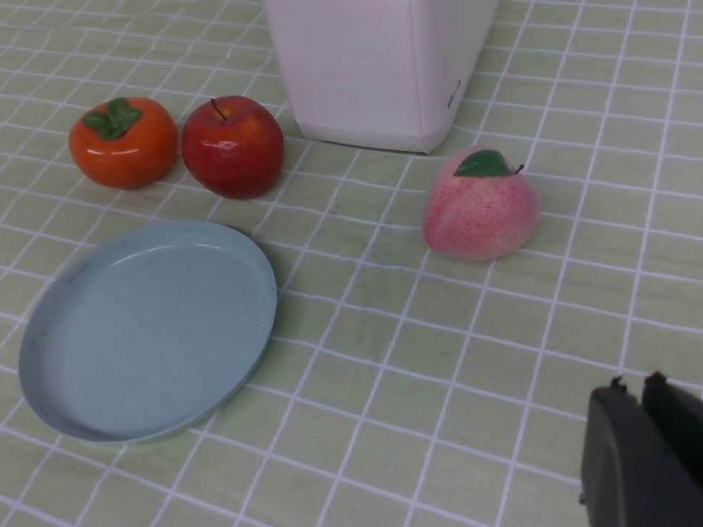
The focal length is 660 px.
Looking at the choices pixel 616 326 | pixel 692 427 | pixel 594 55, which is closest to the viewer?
pixel 692 427

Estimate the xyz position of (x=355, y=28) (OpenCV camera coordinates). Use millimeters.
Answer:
(3, -160, 455)

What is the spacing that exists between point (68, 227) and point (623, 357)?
0.462 m

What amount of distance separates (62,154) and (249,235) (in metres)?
0.243

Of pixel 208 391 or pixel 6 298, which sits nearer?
pixel 208 391

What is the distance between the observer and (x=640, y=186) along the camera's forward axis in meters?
0.491

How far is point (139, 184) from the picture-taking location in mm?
584

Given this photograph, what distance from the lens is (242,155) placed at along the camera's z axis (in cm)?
51.8

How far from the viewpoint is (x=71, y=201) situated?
609mm

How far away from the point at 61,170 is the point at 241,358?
30.9 centimetres

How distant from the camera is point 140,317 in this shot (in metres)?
0.504

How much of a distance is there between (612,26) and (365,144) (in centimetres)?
27.0

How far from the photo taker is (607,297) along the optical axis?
43.8cm

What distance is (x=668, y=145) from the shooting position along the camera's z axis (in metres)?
0.510

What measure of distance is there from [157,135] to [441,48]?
0.249 meters

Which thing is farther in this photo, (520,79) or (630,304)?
(520,79)

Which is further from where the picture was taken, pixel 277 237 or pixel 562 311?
pixel 277 237

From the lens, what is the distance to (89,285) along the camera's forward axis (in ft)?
1.739

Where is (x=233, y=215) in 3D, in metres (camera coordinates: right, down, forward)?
(-0.098, -0.040, 0.558)

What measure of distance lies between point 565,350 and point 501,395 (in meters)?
0.052

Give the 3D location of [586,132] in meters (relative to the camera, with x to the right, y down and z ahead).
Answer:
(0.190, -0.106, 0.536)

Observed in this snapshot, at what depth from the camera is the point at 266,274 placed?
0.493 metres

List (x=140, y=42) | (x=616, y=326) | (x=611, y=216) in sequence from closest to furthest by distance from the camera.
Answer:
(x=616, y=326), (x=611, y=216), (x=140, y=42)
